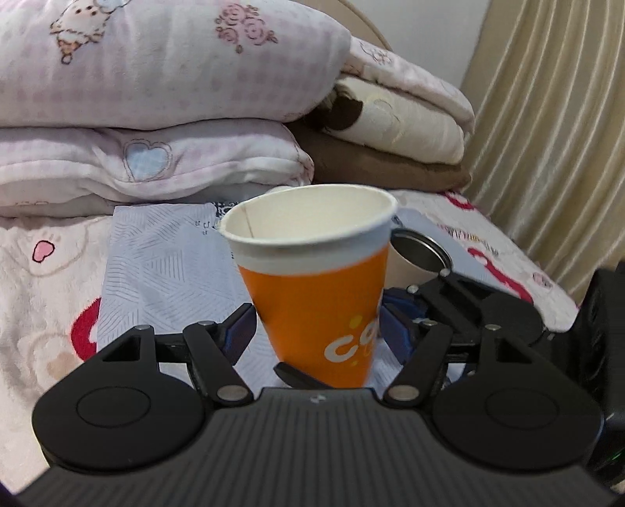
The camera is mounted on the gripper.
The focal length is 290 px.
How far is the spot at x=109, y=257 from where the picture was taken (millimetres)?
Roughly 274 mm
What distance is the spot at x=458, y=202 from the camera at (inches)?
Roughly 33.6 in
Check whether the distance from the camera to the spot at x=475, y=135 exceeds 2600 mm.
No
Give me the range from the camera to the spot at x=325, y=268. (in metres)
Roughly 0.107 m
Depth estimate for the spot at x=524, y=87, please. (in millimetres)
Roughly 904 mm
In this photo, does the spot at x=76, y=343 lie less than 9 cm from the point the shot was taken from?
No
